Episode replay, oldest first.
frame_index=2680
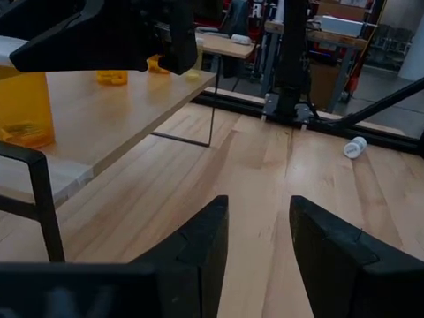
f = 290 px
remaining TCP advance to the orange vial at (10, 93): 10.3 centimetres
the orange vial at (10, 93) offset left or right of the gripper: 16.8 centimetres to the left
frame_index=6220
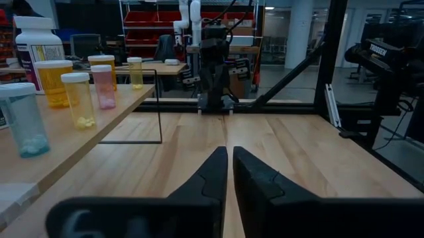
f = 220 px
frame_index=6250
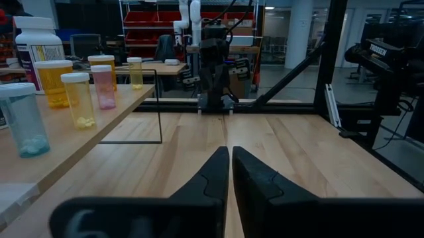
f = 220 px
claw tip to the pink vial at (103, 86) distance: 26.7 centimetres
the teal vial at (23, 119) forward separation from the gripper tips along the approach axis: 7.4 centimetres
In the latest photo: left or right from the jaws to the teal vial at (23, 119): left
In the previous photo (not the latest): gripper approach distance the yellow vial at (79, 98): 13.3 centimetres
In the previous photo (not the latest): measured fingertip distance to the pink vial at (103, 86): 26.7 centimetres
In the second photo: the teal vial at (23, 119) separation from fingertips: 18.8 centimetres
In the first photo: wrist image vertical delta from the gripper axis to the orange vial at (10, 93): 3.3 centimetres up
